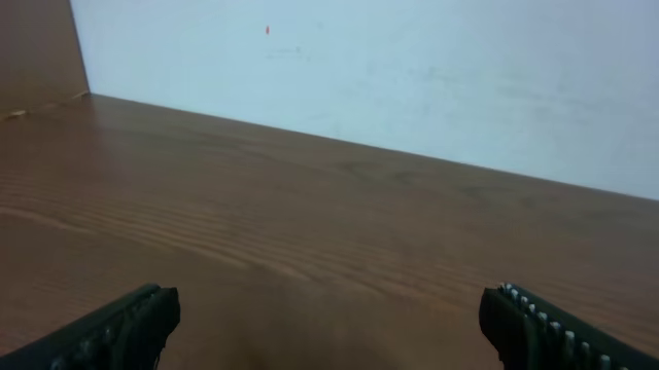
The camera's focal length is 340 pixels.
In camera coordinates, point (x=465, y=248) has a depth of 39.7 cm.
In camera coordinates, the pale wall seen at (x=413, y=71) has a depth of 53.9 cm.
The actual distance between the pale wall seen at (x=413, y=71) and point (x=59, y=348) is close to 55.5 cm.
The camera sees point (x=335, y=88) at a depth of 56.8 cm.
